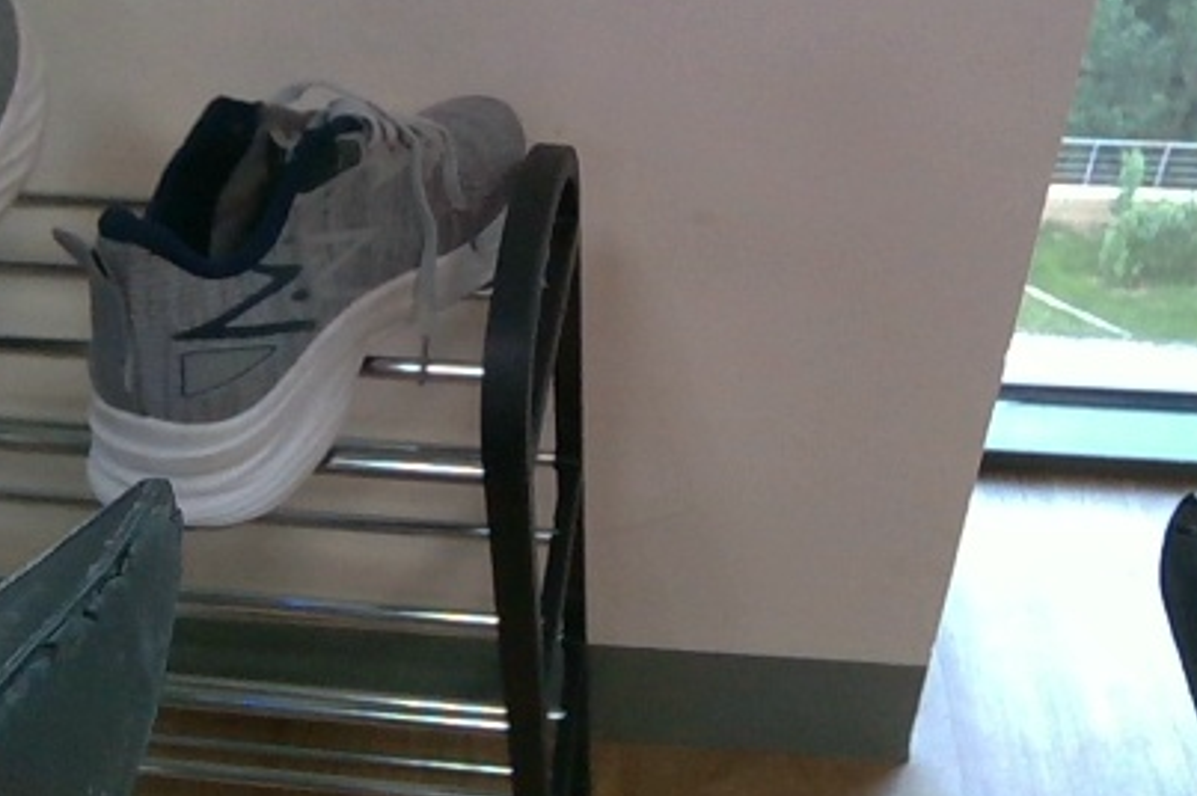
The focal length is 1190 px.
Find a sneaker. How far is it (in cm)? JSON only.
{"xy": [301, 230], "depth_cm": 41.3}
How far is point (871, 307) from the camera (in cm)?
63.4
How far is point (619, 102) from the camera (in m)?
0.58
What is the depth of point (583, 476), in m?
0.67
